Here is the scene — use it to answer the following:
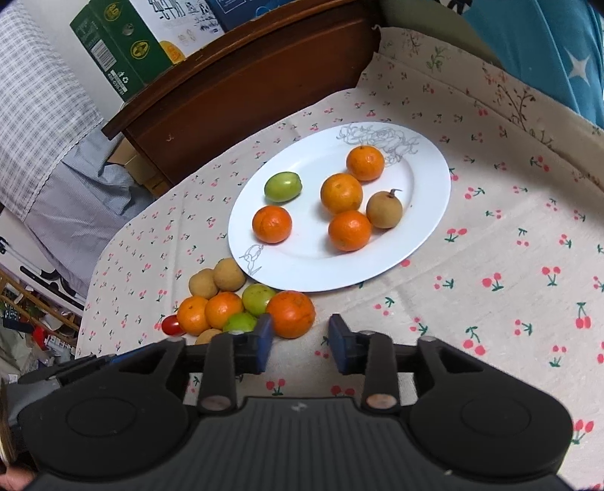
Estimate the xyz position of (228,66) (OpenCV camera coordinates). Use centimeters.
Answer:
(-10.3, -27.4, 33.5)

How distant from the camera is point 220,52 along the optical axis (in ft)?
1.000

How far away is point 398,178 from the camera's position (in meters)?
0.225

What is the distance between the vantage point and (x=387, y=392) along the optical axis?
6.1 centimetres

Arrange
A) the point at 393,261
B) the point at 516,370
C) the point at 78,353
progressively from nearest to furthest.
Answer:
the point at 516,370
the point at 393,261
the point at 78,353

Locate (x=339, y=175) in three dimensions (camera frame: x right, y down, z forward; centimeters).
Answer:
(3.2, -6.2, 21.3)

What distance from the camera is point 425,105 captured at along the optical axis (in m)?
0.264

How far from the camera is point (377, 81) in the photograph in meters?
0.333

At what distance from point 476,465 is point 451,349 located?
4.9 cm

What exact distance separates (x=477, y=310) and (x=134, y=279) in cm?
36.9

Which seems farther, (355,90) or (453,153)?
(355,90)

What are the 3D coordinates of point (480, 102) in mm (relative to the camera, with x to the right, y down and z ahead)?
(166, -138, 190)

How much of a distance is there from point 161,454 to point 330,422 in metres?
0.035

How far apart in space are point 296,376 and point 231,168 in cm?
29.6

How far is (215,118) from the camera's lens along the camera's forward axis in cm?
39.9

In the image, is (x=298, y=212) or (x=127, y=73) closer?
(x=298, y=212)

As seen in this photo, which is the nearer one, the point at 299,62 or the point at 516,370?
the point at 516,370

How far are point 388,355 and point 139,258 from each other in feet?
1.209

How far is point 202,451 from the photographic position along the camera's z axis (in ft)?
0.132

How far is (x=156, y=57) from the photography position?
0.293 m

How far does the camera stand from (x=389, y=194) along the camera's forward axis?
18.5 centimetres

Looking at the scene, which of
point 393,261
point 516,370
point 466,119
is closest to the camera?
point 516,370
